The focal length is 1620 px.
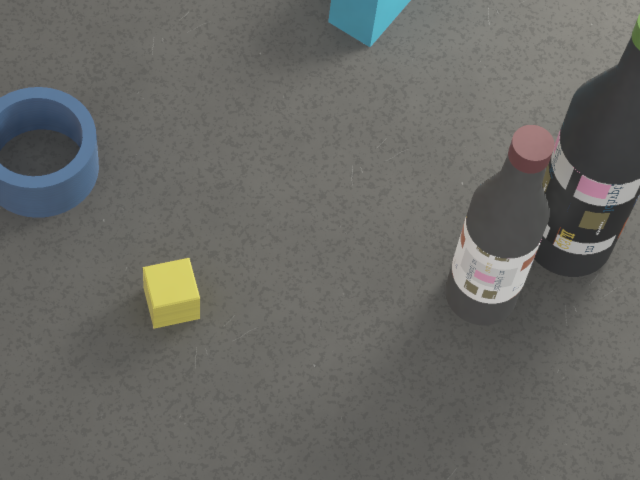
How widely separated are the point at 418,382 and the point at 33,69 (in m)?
0.44

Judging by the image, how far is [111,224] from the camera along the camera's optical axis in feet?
4.42

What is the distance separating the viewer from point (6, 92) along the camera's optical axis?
140.1 centimetres

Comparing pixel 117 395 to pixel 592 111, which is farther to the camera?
pixel 117 395

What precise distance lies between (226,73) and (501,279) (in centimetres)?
33.3

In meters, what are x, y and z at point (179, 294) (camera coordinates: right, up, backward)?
(-0.111, -0.043, -1.276)

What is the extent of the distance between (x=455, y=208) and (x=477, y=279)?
5.02 inches

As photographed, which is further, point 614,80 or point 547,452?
point 547,452

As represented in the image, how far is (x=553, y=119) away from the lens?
4.688 ft

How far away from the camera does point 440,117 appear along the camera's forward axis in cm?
142.1

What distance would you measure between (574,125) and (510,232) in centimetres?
9.3

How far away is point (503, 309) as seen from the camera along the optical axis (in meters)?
1.31

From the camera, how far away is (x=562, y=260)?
133.2cm

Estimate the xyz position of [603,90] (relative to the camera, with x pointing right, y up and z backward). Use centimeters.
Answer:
(20.5, 10.8, -117.3)

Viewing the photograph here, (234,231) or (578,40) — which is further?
(578,40)

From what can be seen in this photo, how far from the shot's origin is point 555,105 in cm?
143.6

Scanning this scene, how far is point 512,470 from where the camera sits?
4.152 ft

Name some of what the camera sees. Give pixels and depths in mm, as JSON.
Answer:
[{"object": "bottle", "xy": [502, 232], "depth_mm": 1199}]
